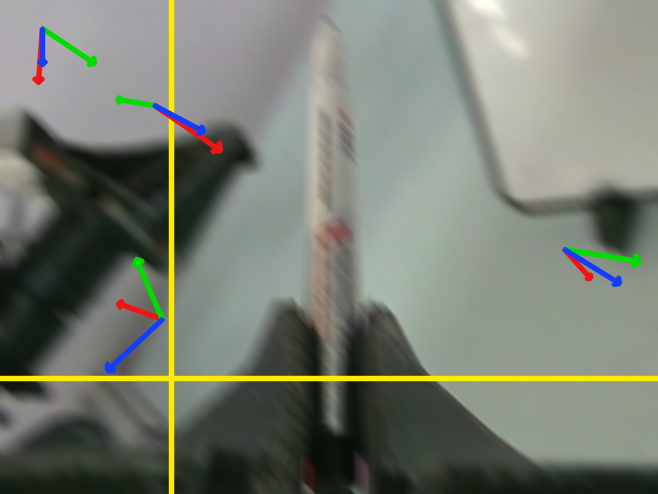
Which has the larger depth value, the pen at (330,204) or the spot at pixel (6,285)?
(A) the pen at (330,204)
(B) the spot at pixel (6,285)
B
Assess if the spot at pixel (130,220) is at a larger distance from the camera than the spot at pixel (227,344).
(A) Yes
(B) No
B
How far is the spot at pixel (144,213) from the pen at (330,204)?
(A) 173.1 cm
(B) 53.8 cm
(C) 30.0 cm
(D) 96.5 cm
C
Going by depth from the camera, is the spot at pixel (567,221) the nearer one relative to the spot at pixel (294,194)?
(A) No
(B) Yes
B
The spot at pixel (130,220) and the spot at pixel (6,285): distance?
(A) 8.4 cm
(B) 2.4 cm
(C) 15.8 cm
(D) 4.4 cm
A
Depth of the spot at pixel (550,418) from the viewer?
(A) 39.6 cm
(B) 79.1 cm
A
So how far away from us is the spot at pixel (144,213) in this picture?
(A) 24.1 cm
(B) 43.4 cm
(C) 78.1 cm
B
